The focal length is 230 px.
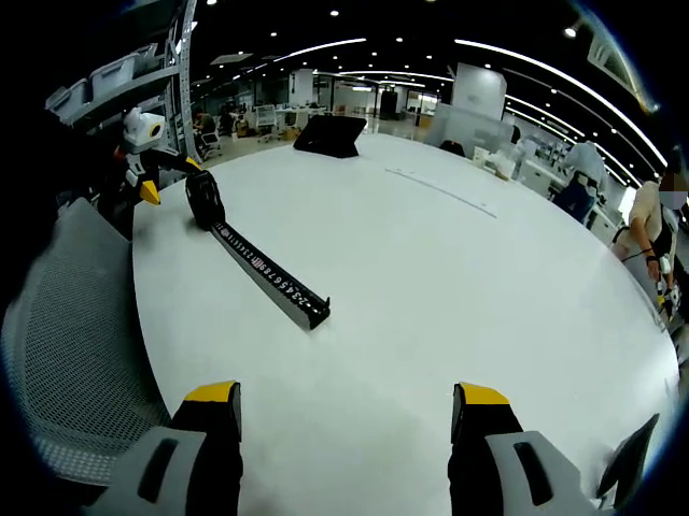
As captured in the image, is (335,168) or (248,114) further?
(248,114)

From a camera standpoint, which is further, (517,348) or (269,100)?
(269,100)

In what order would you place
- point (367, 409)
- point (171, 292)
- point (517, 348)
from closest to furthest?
point (367, 409)
point (517, 348)
point (171, 292)

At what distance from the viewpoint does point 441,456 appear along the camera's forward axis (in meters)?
0.117

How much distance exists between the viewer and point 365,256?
27.0 centimetres

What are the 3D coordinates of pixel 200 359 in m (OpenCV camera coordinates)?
(-0.129, 0.077, 0.162)

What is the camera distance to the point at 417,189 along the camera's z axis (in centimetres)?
43.8

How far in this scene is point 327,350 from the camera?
182 millimetres

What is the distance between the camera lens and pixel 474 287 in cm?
24.2

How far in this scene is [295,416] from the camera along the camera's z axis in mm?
140

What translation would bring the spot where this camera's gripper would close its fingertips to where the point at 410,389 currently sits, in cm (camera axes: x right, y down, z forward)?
(4.7, 3.1, 3.3)

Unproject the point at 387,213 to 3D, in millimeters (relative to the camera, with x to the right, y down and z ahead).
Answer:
(64, -95, 351)

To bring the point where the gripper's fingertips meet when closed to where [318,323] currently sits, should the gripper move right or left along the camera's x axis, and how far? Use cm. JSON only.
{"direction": "left", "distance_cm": 2.9}

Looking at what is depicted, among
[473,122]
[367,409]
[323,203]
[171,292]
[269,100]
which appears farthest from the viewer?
[269,100]

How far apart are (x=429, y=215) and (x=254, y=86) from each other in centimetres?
580.2

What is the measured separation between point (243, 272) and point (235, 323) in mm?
69

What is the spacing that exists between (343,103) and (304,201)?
5811mm

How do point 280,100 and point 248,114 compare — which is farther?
point 280,100

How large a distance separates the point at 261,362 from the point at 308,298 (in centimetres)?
7.2

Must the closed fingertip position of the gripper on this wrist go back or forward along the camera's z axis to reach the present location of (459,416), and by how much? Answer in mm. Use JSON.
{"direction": "back", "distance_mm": 53}

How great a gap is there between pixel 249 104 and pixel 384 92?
335.8 cm

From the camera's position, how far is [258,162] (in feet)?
1.786

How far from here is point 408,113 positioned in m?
4.602

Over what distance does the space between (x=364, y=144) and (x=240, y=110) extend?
16.575 ft

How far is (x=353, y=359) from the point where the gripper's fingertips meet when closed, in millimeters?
53

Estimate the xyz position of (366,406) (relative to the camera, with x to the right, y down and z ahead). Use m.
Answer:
(0.015, 0.100, 0.149)

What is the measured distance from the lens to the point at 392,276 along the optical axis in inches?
9.76
